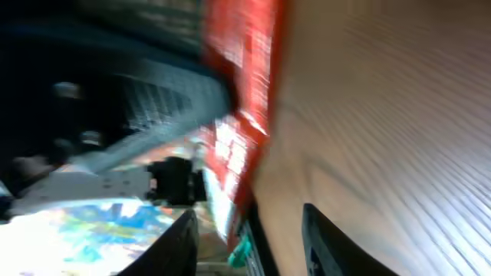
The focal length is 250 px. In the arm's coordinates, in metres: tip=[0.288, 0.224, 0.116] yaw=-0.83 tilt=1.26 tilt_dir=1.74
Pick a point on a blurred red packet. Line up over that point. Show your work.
Blurred red packet: pixel (245, 84)
Going straight down, the gripper lands at: (457, 208)
Offset right in the image ≈ 0.023 m (as if seen from straight overhead; perspective puts the point's pixel left of the landing spot)
Offset up in the image ≈ 0.048 m
Image right, in the arm's axes = (cos(yaw), sin(yaw)) = (cos(-0.83), sin(-0.83)) = (0.675, -0.738)
Image up, in the arm's axes = (-sin(yaw), cos(yaw)) = (0.738, 0.675)
Move = offset right × image right + offset up × image up = 0.023 × (0.675, -0.738) + 0.048 × (0.738, 0.675) = (0.051, 0.015) m
Target = tip + move = (0.288, 0.224) + (0.051, 0.015) = (0.339, 0.239) m
Distance to move = √(0.051² + 0.015²) = 0.053 m
Lined up already (within 0.02 m)? 0.053 ≥ 0.02, so no
